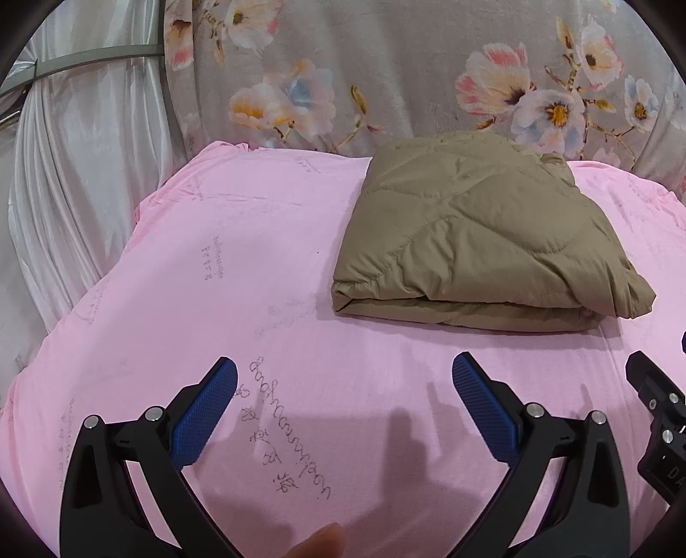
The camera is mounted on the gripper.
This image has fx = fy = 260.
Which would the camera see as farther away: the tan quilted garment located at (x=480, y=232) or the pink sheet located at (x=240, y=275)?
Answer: The pink sheet, by depth.
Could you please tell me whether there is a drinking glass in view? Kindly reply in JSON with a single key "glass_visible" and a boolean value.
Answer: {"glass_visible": false}
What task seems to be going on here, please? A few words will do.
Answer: Folding a quilted item
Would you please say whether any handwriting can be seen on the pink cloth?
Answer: Yes, there is handwriting on the pink cloth.
